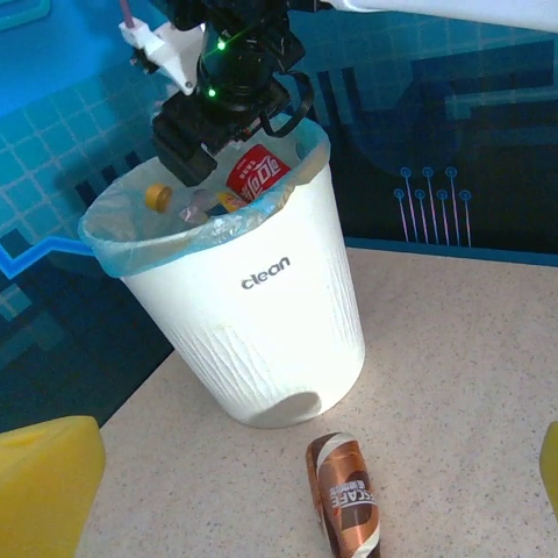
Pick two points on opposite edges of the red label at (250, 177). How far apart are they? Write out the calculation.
Actual span: about 5.9 cm
Opposite edges: (236, 192), (274, 154)
Apparent span = sqrt((274 - 236)^2 + (192 - 154)^2) = 54 px
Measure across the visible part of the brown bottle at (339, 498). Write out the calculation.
Actual span: about 5.4 cm
Opposite edges: (315, 506), (371, 490)
Apparent span = sqrt((371 - 315)^2 + (506 - 490)^2) = 58 px
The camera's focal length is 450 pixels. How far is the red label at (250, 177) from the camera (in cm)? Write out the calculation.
Depth = focal length * actual span / apparent span = 450 * 5.9 / 54 = 49.2 cm
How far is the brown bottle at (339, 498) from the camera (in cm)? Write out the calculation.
Depth = focal length * actual span / apparent span = 450 * 5.4 / 58 = 41.9 cm
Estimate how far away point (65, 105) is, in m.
0.565
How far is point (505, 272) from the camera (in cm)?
66.2
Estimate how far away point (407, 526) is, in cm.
42.6
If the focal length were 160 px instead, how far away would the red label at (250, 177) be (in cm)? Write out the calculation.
Depth = focal length * actual span / apparent span = 160 * 5.9 / 54 = 17.5 cm
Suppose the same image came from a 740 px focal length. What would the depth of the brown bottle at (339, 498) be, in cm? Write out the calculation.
Depth = focal length * actual span / apparent span = 740 * 5.4 / 58 = 68.9 cm
